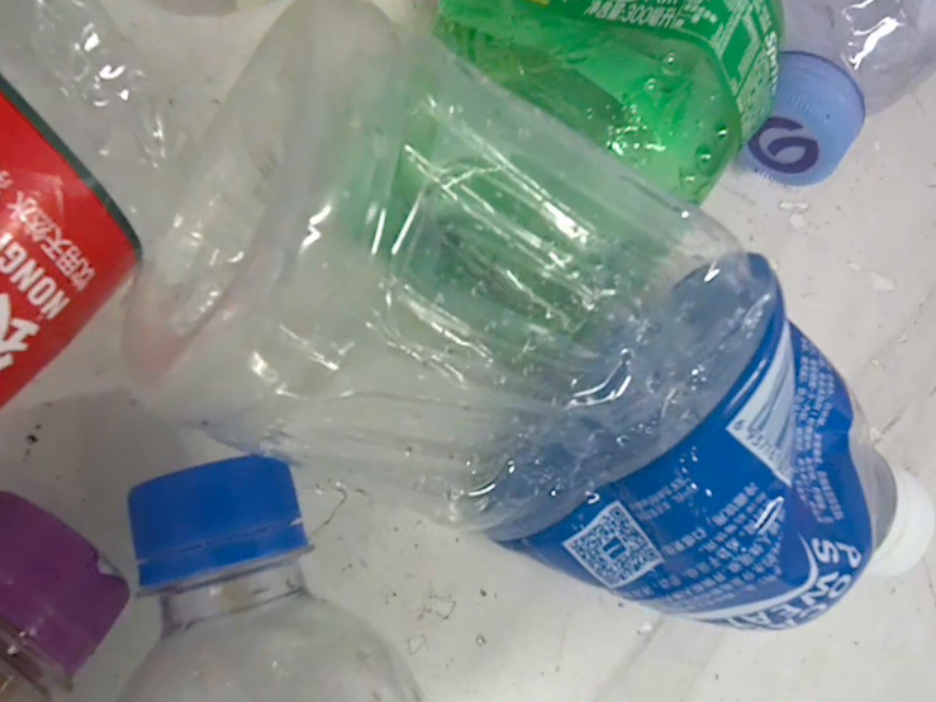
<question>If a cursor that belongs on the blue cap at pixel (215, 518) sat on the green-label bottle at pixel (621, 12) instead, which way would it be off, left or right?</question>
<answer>right</answer>
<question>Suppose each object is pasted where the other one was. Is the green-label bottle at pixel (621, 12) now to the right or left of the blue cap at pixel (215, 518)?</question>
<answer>left</answer>
